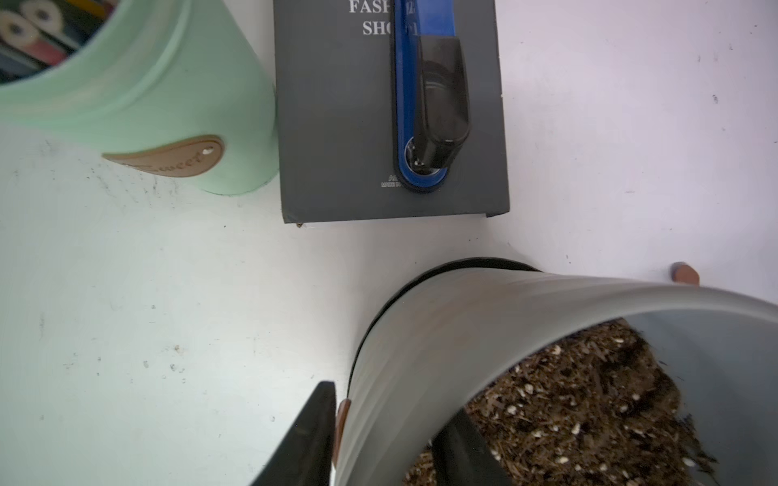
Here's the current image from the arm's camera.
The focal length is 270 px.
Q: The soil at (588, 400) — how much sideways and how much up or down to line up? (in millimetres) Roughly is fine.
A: right by 107 millimeters, down by 46 millimeters
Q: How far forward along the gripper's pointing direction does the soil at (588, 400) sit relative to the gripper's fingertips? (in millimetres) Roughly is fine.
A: 29 millimeters
